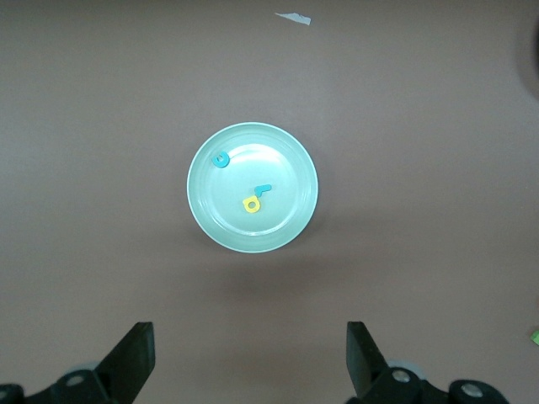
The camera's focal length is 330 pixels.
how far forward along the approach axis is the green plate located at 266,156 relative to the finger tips 35.3 centimetres.
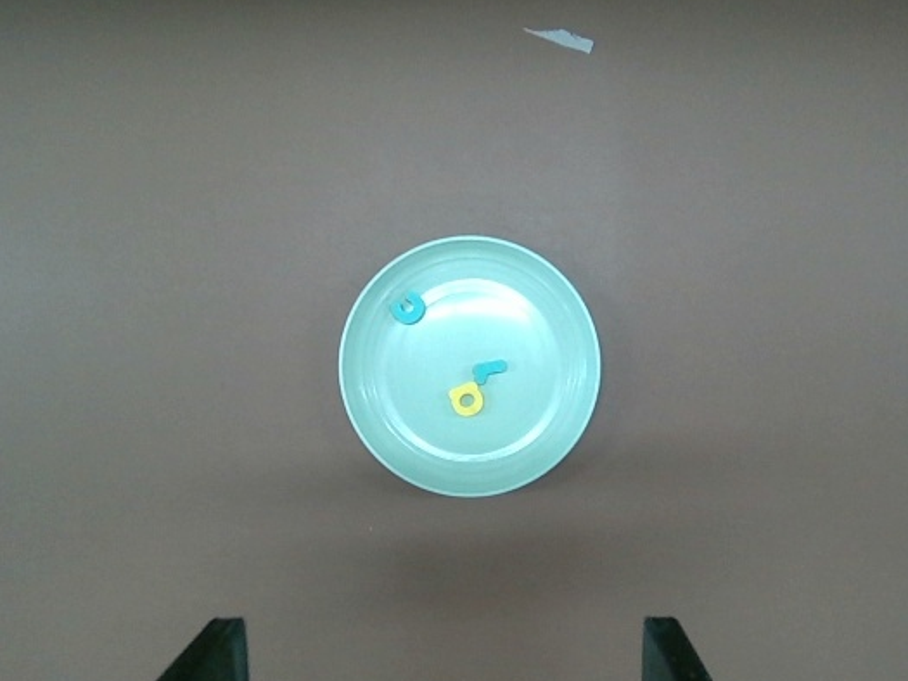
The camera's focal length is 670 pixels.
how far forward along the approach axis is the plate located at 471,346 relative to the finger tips 36.8 centimetres.
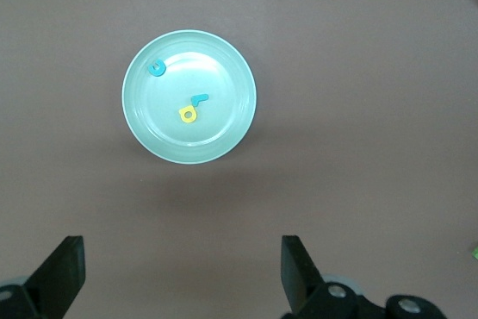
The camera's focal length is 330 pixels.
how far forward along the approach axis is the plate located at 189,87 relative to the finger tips 35.3 centimetres.
